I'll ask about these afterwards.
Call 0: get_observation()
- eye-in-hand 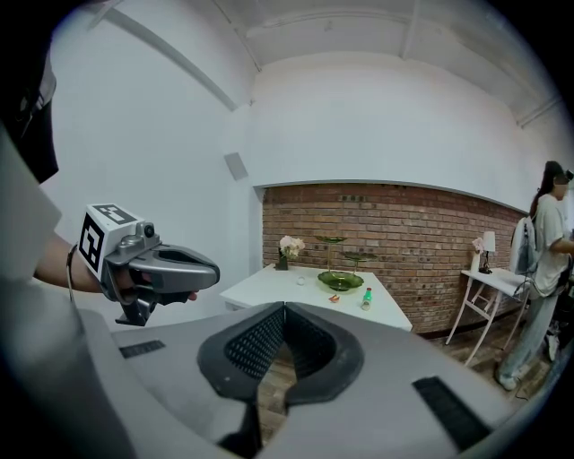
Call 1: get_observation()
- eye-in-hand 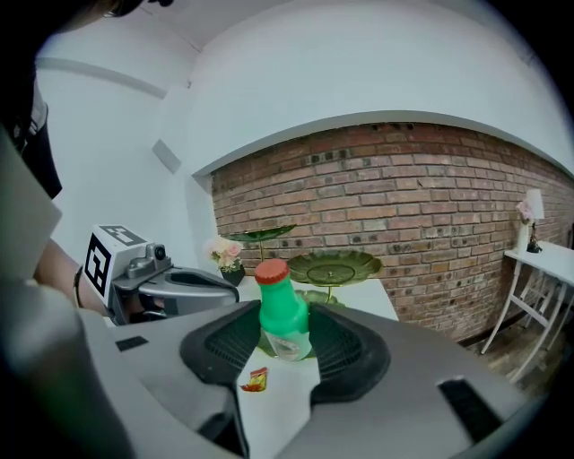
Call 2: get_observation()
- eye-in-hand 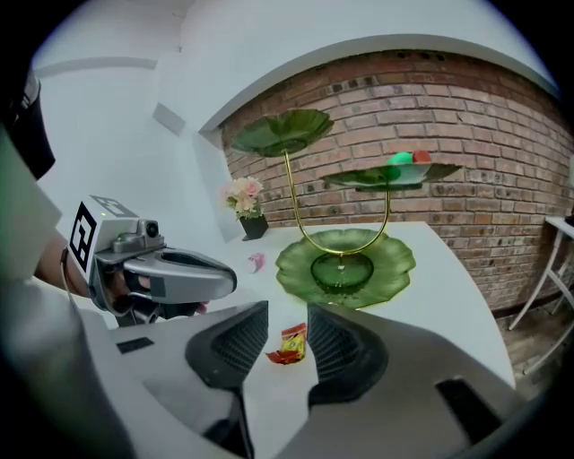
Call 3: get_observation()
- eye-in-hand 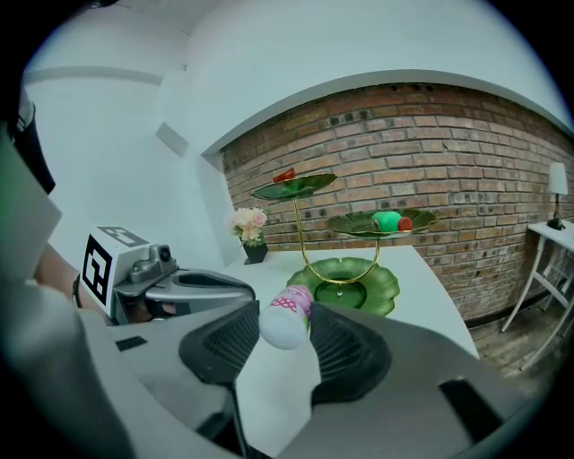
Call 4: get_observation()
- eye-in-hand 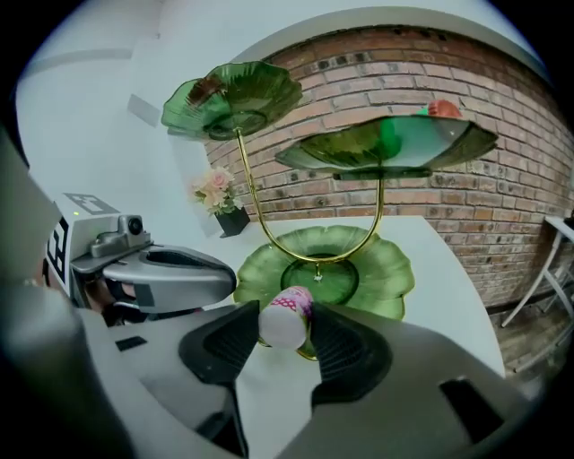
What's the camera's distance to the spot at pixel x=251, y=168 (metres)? 0.606
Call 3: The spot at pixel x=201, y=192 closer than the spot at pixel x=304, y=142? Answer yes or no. no
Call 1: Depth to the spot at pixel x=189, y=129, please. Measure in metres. 0.653
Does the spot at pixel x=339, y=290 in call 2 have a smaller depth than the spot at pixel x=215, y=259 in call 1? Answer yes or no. yes
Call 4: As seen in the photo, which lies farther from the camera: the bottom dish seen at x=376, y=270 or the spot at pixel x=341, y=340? bottom dish seen at x=376, y=270
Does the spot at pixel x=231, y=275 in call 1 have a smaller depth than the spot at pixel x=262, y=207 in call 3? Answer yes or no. yes
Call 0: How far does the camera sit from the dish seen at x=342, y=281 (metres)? 0.723
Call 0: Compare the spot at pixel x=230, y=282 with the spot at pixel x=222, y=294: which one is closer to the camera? spot at pixel x=222, y=294
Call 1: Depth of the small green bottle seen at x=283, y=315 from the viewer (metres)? 0.093
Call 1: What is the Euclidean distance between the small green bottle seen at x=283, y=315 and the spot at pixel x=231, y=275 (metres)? 0.580
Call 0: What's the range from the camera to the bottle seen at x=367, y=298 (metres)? 0.463
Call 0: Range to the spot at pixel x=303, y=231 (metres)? 1.147
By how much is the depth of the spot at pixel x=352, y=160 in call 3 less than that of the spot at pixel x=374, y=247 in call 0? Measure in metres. 0.456
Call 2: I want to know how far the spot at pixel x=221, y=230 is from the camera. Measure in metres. 0.776
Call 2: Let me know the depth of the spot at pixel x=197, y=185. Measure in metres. 0.676
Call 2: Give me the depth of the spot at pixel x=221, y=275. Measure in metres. 0.115
